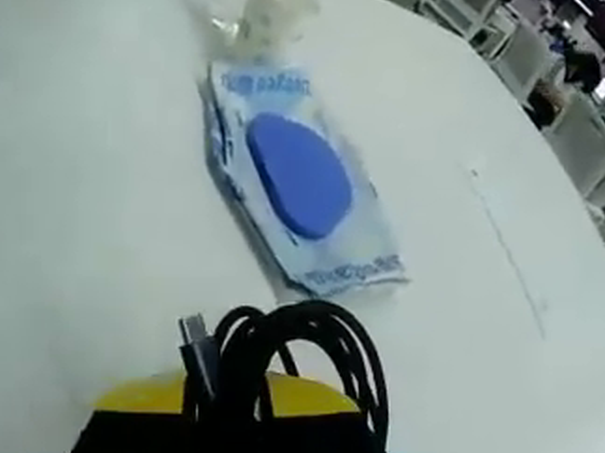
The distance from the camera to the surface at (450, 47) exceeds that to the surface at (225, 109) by 559 millimeters.
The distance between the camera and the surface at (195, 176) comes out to 259 millimeters.
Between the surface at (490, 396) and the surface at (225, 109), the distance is 332 millimeters.
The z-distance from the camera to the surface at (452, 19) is 2609 millimeters.
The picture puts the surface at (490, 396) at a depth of 298 millimeters.
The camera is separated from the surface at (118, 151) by 237 millimeters.
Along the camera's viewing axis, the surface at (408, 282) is 289 millimeters out.
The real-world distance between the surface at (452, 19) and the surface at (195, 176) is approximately 3089 millimeters.
